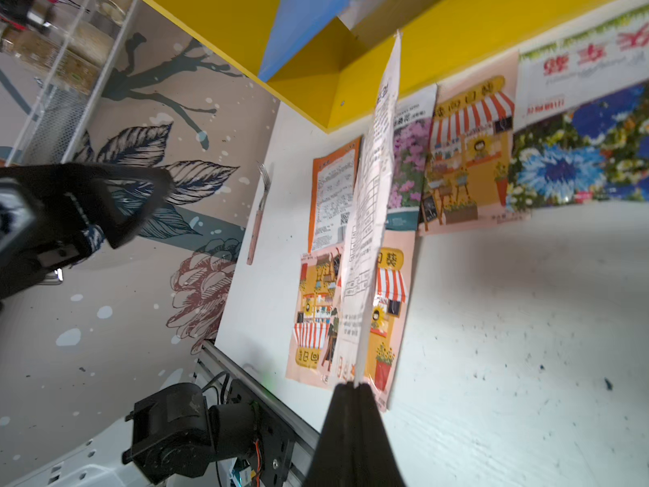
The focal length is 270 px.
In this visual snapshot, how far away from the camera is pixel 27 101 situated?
1.730 feet

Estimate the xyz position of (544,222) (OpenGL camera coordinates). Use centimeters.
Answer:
(17.4, 1.5, -20.0)

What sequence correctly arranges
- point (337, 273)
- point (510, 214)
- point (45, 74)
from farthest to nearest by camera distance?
point (45, 74) > point (337, 273) > point (510, 214)

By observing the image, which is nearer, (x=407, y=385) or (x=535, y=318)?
(x=535, y=318)

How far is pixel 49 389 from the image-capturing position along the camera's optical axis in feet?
1.780

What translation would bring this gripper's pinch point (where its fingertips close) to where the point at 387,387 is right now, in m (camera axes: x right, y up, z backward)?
(0.055, -0.085, -0.175)

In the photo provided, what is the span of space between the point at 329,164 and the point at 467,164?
0.242 meters

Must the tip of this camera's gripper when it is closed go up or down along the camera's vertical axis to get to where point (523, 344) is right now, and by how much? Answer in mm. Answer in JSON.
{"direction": "down", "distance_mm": 21}

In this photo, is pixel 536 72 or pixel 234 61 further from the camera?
pixel 234 61

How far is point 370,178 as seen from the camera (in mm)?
138

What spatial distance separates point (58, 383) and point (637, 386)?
794mm

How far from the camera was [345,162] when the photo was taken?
0.421m

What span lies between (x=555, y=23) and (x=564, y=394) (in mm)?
293

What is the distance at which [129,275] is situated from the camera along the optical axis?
1.996 feet

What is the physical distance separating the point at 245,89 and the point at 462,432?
0.815 m

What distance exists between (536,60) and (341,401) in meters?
0.316

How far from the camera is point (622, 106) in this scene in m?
0.177

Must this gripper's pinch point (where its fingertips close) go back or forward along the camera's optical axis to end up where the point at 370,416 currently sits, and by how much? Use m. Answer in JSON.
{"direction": "back", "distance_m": 0.018}

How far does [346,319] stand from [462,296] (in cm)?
15.8

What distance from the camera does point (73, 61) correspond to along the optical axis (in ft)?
1.532

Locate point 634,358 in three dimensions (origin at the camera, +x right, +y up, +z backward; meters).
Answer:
(0.186, -0.064, -0.147)

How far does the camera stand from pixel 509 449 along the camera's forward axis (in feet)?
0.604

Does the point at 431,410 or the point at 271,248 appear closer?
the point at 431,410

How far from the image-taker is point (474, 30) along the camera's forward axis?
291 mm

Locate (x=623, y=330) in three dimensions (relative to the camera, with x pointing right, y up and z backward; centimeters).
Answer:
(18.7, -5.1, -15.4)

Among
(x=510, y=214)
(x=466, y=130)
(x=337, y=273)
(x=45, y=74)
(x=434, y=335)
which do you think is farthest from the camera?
(x=45, y=74)

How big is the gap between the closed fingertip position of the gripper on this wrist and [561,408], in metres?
0.172
